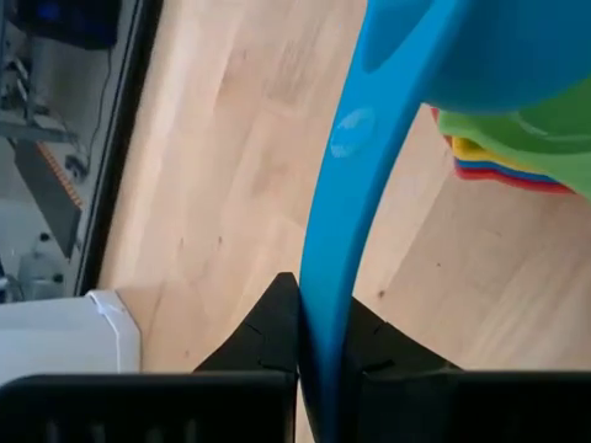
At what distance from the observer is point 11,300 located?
8.990 feet

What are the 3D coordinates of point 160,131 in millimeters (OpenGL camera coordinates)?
(-125, 84, -360)

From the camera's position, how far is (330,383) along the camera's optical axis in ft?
0.228

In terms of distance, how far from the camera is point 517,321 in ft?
0.596

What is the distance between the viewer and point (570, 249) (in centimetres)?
16.9

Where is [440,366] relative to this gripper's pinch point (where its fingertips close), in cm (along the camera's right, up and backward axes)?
(1.9, -0.1, 5.0)

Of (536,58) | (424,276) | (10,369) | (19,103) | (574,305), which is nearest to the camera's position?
(536,58)

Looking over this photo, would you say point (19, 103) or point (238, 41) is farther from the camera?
point (19, 103)

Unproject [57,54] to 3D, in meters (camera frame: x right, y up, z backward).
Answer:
(-1.657, 1.162, -2.645)

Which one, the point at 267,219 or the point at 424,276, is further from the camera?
the point at 267,219

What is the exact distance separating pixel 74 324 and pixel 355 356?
0.376 meters

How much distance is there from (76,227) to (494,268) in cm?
287.1

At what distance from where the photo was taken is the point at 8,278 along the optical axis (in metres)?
2.702

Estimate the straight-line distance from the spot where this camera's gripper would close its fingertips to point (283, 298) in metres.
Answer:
0.024

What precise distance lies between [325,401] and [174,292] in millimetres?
304

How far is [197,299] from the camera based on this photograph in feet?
1.080

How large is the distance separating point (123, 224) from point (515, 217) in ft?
1.179

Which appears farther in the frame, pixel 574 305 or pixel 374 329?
pixel 574 305

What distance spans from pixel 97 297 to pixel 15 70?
9.464 feet

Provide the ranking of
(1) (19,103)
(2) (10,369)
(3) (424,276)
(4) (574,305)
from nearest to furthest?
(4) (574,305) < (3) (424,276) < (2) (10,369) < (1) (19,103)

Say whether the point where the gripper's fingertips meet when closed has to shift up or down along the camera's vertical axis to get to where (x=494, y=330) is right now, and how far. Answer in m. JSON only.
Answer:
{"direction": "down", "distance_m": 0.030}

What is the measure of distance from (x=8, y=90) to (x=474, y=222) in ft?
10.518

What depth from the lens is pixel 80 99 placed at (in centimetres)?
245.1

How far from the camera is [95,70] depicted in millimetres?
2311

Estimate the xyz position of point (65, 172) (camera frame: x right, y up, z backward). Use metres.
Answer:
(-1.607, 0.341, -2.670)

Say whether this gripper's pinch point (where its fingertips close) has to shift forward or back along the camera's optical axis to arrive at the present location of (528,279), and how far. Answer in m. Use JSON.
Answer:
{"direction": "forward", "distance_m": 0.069}

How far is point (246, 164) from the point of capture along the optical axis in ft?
0.948
